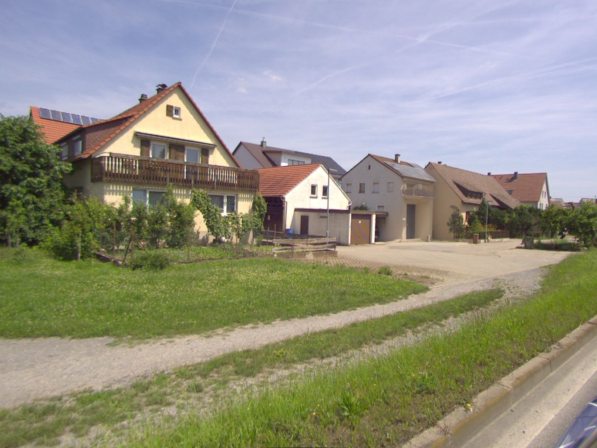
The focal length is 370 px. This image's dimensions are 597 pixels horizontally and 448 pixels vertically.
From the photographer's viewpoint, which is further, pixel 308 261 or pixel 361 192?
pixel 361 192

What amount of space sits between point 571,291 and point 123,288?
952cm

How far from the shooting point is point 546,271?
579 inches

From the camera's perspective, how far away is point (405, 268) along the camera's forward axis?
1414 cm

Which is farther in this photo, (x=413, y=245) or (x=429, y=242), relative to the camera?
(x=429, y=242)

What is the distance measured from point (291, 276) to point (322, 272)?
113 centimetres

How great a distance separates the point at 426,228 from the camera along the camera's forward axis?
38.6 metres

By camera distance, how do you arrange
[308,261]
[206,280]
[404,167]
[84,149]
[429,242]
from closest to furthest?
[206,280]
[308,261]
[84,149]
[429,242]
[404,167]

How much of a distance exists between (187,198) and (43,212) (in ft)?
21.8

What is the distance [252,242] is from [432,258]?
408 inches

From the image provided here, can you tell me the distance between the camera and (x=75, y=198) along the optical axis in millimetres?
19304

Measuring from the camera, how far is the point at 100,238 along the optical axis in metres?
14.8

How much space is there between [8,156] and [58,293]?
44.6 ft

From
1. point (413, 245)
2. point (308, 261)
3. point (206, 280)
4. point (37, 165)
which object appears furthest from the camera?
point (413, 245)

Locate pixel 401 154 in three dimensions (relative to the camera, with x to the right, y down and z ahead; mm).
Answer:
(13214, -8641, 47212)

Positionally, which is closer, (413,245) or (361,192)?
(413,245)

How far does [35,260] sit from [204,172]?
396 inches

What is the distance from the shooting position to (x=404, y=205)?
42400mm

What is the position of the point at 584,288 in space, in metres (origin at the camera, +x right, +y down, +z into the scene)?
(5.57, 1.21, 7.15)

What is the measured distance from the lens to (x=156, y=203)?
1994 cm

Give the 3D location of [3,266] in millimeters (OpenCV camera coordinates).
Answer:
(-9200, 1261, 11668)

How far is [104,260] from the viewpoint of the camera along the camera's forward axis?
548 inches

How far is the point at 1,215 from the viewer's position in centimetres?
1653
